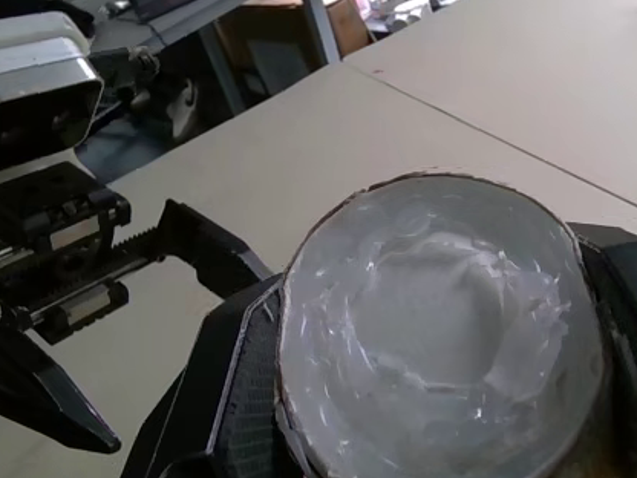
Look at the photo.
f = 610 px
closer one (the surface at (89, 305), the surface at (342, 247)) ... surface at (342, 247)
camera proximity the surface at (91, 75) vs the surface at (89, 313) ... surface at (91, 75)
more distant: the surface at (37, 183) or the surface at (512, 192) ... surface at (37, 183)
